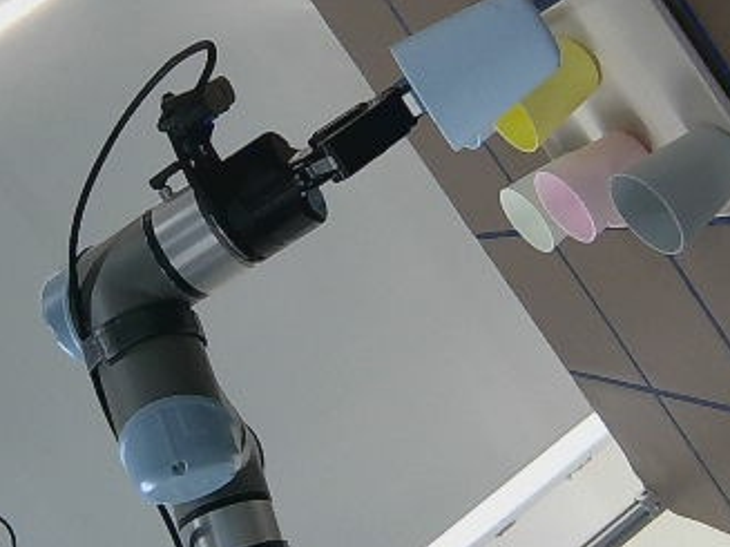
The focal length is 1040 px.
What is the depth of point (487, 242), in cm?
143.6
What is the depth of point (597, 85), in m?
0.900
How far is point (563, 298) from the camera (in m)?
1.318
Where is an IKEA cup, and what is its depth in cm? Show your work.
Pixel: (688, 179)
Edges: (632, 230), (728, 134)
Apparent size = √((728 - 632)² + (230 - 134)²) = 136 px
Actual size ≈ 10.4 cm
Depth = focal length × actual size / apparent size = 1040 × 10.4 / 136 = 79.5 cm
